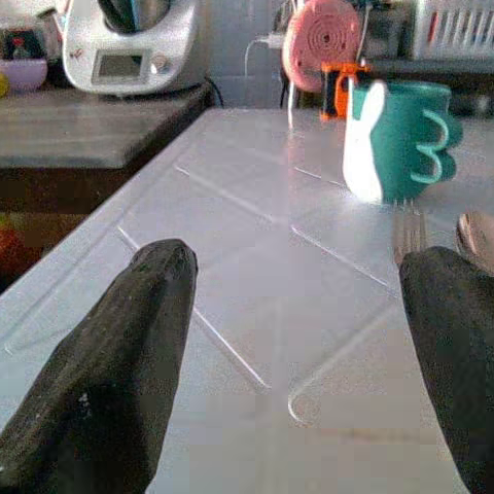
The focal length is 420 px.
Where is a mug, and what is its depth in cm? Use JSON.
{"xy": [395, 140], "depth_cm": 32.5}
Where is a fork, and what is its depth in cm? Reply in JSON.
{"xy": [408, 234], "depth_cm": 31.3}
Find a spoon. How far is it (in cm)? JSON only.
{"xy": [489, 242], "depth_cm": 27.0}
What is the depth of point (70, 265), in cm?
27.8
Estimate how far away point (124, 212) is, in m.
0.36
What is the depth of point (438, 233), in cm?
31.5
